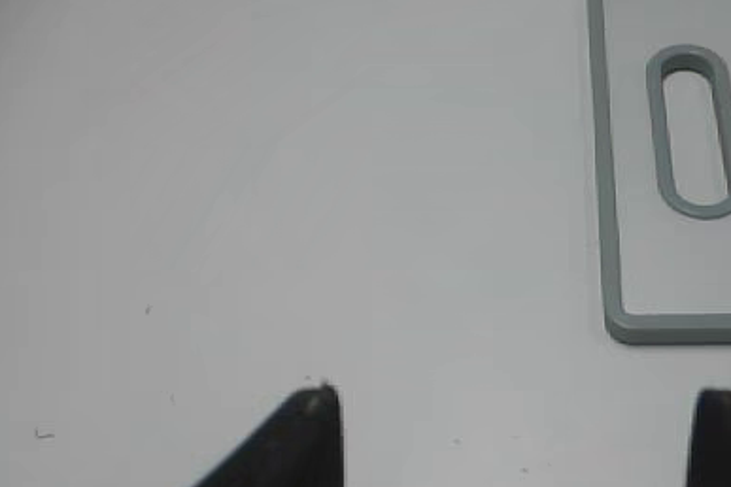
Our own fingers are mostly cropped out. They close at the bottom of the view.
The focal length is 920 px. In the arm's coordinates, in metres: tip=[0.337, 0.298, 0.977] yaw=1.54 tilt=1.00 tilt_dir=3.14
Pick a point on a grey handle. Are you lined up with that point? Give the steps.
Grey handle: at (675, 59)
Spot straight below the gripper: below the image
Gap right in the image ≈ 0.076 m
Gap up in the image ≈ 0.300 m
Image right, in the arm's axes = (cos(yaw), sin(yaw)) = (cos(1.54), sin(1.54)) = (0.031, 1.000)
Image up, in the arm's axes = (-sin(yaw), cos(yaw)) = (-1.000, 0.031)
Move = gap right × image right + gap up × image up = 0.076 × (0.031, 1.000) + 0.300 × (-1.000, 0.031) = (-0.298, 0.085) m
Goal = tip + move = (0.337, 0.298) + (-0.298, 0.085) = (0.039, 0.383) m
Distance to move = √((-0.298)² + 0.085²) = 0.310 m
Lined up (within 0.02 m)? 0.310 ≥ 0.02, so no
